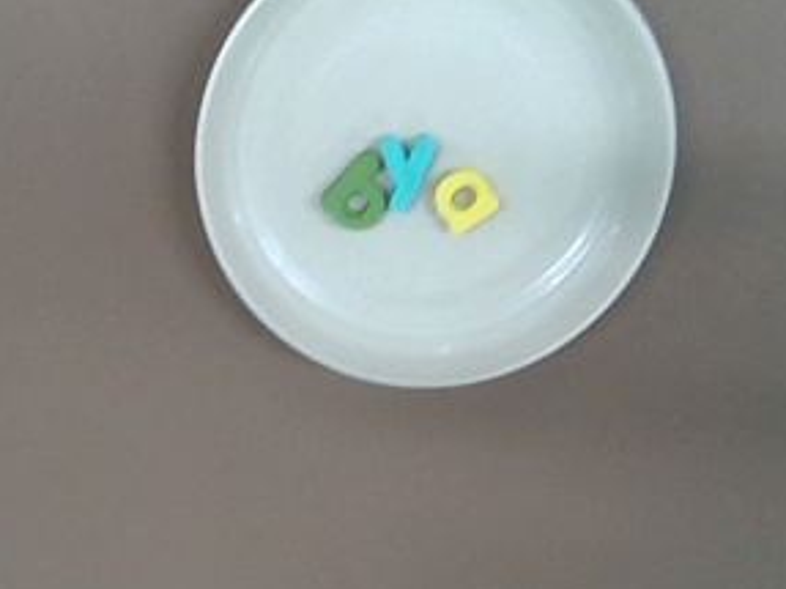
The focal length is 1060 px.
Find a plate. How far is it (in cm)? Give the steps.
Pixel: (464, 28)
Edge pixels: (195, 147), (672, 147)
Size in the image = 672 − 195 = 477 px
Real size ≈ 19.7 cm
Depth = focal length × real size ÷ size in the image = 1060 × 19.7 ÷ 477 = 43.8 cm
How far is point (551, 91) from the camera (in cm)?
44.6
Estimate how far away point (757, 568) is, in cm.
53.0
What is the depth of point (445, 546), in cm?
53.0
